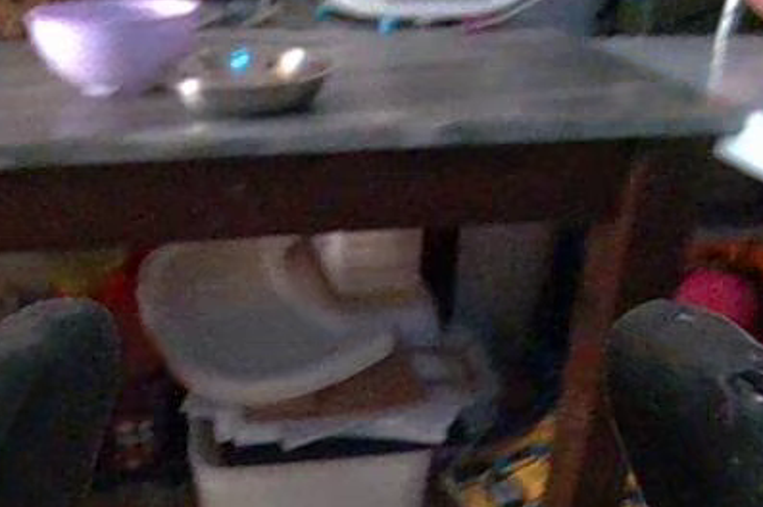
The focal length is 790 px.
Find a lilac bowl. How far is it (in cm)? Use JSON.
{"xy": [112, 47], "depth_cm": 60.3}
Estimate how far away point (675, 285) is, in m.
0.680
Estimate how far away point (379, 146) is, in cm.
56.6
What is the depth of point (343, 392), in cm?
103.9
